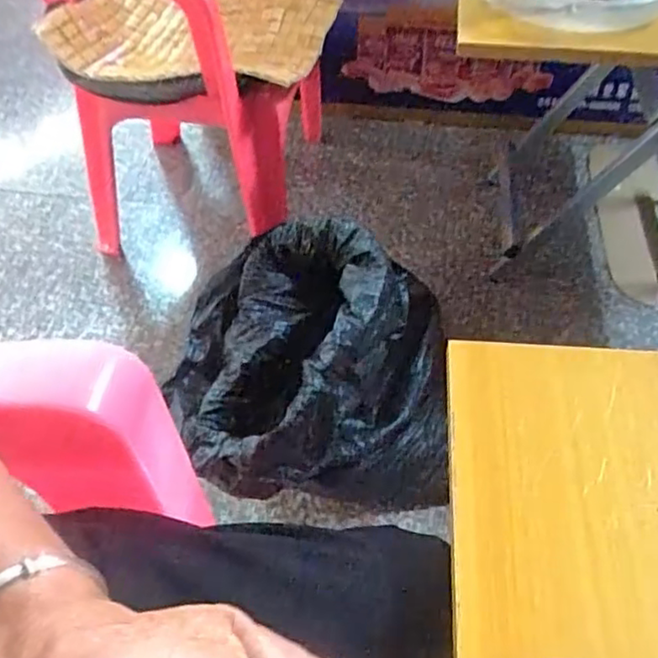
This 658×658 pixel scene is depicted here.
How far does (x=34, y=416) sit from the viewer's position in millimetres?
352

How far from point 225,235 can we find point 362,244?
53.9cm

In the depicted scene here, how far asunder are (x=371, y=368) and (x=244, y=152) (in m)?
0.39

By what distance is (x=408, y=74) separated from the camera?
134.9 centimetres

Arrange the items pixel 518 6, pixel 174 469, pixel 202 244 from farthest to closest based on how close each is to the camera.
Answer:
pixel 202 244 > pixel 518 6 > pixel 174 469

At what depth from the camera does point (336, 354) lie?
2.121ft

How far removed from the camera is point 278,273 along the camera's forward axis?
0.80 metres

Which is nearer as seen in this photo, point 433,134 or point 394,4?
point 394,4

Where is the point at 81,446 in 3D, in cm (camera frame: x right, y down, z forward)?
(-13.5, 6.4, 36.6)

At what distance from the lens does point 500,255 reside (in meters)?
1.12

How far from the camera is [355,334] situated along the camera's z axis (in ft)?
2.16

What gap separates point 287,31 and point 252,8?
0.414ft

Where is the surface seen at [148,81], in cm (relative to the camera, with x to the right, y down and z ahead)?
(-24.6, -33.8, 88.1)

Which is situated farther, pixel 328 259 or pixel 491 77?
pixel 491 77

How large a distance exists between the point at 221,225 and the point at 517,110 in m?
0.67

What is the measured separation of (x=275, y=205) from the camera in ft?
3.19

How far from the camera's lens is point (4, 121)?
1513 millimetres

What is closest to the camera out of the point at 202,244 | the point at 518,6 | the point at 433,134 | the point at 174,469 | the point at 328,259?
the point at 174,469

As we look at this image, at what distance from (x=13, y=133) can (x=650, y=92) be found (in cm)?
138.3

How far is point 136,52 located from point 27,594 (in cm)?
101.4

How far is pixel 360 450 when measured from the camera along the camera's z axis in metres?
0.74

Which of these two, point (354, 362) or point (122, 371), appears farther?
point (354, 362)

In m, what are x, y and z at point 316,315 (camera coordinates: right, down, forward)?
(-0.014, -0.017, 0.760)
